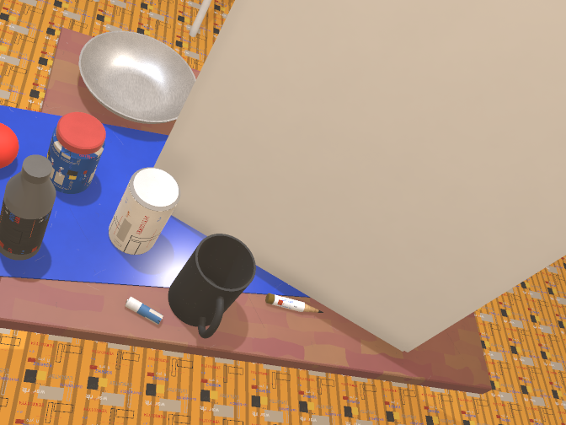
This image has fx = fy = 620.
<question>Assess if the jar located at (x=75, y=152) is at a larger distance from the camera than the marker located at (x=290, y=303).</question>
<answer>No.</answer>
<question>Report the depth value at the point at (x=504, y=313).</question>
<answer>About 94.5 inches.</answer>
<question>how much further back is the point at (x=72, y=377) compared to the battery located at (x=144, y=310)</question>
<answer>It's 29.7 inches deeper.</answer>
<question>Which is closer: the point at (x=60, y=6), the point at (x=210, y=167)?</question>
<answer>The point at (x=210, y=167) is the nearer one.</answer>
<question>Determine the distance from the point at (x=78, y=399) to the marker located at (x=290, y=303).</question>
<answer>They're about 34.5 inches apart.</answer>
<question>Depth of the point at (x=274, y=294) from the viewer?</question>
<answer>It's 35.9 inches away.</answer>
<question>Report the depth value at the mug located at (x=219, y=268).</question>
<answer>33.7 inches.</answer>
